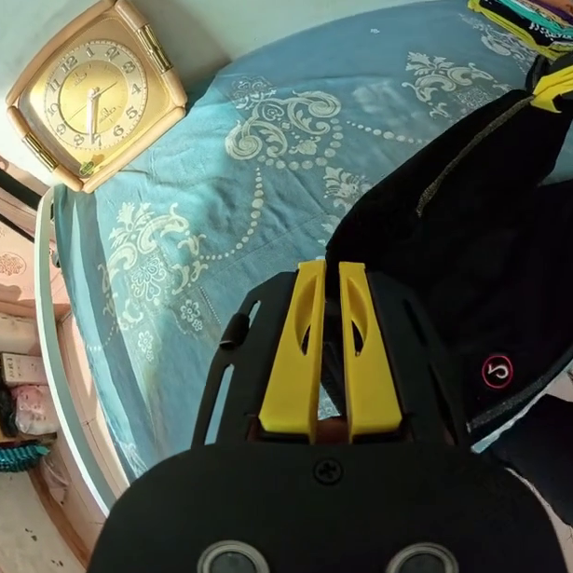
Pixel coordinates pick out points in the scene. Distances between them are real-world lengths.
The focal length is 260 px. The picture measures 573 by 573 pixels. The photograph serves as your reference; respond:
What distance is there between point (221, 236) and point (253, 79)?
0.426m

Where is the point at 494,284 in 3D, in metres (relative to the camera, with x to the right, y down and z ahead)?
(0.305, 0.000, 0.309)

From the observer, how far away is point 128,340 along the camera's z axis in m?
0.475

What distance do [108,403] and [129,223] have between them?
1.284ft

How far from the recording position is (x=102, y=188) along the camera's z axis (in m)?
0.594

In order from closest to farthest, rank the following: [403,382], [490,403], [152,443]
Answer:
1. [403,382]
2. [490,403]
3. [152,443]

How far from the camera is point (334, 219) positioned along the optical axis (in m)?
0.416

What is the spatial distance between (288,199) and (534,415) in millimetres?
570

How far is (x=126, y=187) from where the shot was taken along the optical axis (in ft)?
1.849

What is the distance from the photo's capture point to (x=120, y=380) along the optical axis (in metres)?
0.464

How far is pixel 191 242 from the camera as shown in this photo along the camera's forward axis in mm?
478

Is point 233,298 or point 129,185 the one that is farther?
point 129,185

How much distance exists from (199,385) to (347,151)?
0.487 meters

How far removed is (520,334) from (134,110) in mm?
921

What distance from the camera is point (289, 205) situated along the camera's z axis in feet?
1.447

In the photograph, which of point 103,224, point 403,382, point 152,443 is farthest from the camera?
point 103,224

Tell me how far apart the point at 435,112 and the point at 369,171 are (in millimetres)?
219

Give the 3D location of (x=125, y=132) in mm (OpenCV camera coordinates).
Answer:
(-433, -382, 545)

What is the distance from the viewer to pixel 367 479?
0.149 feet

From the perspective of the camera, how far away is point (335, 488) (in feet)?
0.148

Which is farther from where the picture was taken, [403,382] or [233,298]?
[233,298]

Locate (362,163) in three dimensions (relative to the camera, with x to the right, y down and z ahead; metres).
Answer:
(0.132, -0.220, 0.424)

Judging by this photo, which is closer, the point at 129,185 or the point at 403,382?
the point at 403,382
